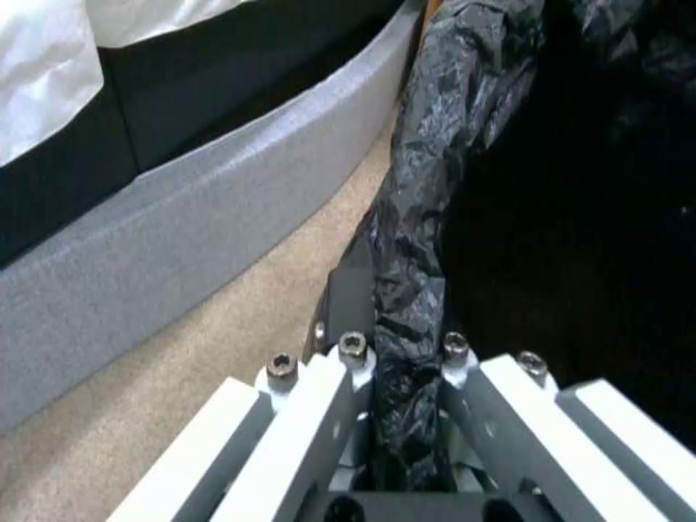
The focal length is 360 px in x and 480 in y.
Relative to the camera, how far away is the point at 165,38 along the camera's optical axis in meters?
0.38

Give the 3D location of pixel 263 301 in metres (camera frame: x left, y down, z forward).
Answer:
(0.141, 0.051, 0.591)

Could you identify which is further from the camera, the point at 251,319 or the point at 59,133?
the point at 251,319

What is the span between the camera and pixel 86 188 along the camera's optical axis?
1.254 ft

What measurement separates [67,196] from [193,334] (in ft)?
0.75

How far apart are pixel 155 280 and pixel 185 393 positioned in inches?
4.91

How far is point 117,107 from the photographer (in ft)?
1.25

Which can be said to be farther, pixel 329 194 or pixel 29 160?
pixel 329 194

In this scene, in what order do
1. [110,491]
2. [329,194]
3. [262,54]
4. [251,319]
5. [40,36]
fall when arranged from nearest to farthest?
[40,36] < [110,491] < [262,54] < [251,319] < [329,194]

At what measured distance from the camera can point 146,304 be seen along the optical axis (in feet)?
1.61

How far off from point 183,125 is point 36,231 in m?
0.18

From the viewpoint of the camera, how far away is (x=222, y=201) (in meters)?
0.51

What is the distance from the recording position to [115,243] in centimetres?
41.6

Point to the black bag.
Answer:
(414, 238)

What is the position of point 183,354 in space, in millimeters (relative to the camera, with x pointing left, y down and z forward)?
(245, 104, 523)

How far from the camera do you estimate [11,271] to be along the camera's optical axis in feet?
1.15

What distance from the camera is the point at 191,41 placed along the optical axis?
1.319 ft
